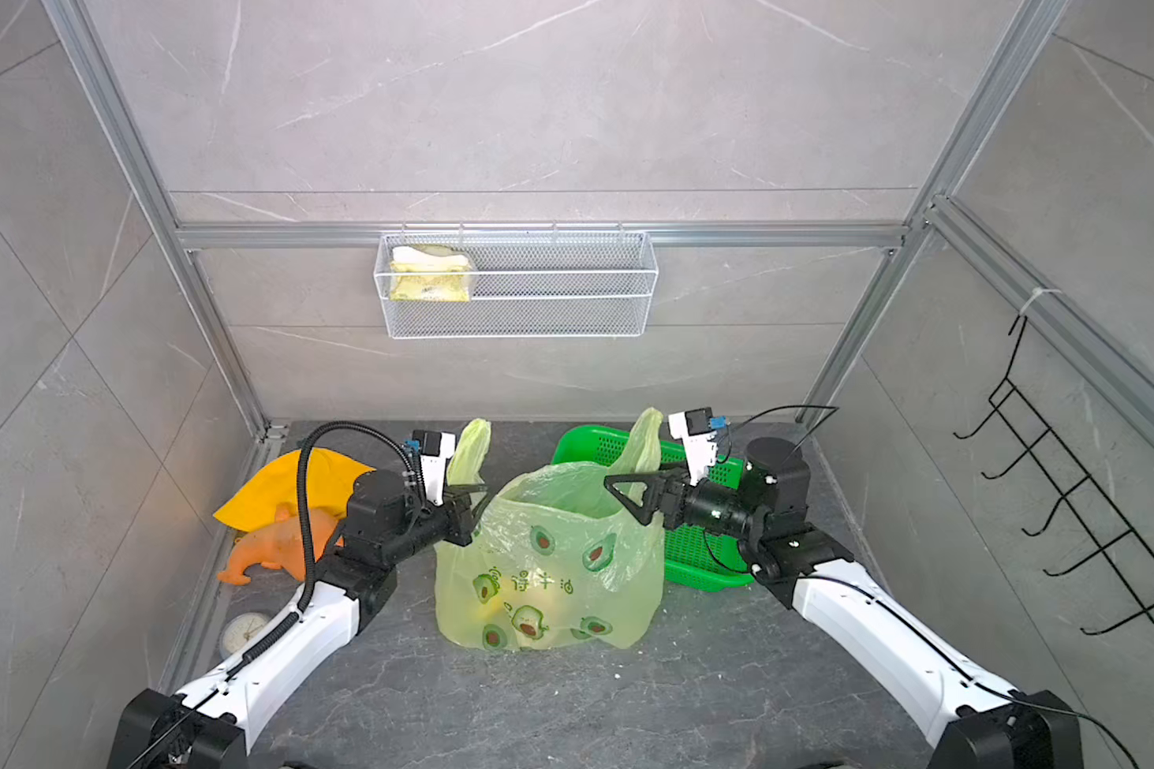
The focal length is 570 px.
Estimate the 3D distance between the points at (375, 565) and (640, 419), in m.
0.39
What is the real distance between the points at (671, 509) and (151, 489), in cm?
79.1
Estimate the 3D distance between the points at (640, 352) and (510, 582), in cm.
57.5
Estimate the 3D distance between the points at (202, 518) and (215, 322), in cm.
35.7
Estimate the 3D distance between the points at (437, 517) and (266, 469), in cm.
58.7
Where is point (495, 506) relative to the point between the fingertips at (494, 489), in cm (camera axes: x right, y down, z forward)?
0.1, 2.4, -0.8
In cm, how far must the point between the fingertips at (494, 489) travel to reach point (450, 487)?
7.9
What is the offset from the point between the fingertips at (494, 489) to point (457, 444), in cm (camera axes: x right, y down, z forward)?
-4.6, -5.9, -7.2
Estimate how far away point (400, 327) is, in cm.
97.8
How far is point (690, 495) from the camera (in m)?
0.69
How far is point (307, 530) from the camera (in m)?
0.61
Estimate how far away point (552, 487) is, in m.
0.86
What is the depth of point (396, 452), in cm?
69.8
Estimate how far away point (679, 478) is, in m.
0.68
